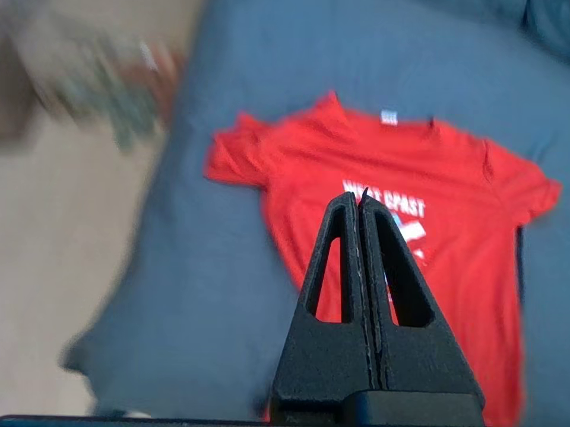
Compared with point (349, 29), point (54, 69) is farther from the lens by 42.5cm.
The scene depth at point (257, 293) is 45.7cm.
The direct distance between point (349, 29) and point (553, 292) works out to 58.7cm.
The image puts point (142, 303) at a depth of 43.5cm.
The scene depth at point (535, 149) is 70.4cm.
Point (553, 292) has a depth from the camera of 54.8cm.
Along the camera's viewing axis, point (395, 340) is 7.5cm out.
